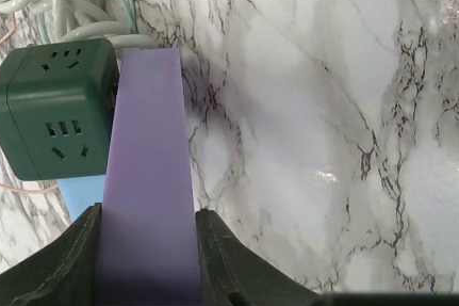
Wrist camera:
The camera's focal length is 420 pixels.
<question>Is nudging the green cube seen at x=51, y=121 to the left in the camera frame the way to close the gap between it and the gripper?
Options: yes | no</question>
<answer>no</answer>
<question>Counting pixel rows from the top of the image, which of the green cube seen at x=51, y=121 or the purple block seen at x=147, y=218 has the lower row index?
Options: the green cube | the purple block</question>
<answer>the green cube</answer>
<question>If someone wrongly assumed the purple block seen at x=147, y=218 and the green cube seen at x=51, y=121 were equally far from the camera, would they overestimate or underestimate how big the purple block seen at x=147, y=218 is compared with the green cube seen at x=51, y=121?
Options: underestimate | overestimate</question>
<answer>overestimate</answer>
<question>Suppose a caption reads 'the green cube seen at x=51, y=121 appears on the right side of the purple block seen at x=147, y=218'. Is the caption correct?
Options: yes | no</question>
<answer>no</answer>
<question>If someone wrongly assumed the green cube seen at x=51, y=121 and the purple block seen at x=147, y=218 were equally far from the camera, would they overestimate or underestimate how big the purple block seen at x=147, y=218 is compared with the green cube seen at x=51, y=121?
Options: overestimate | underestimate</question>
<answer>overestimate</answer>
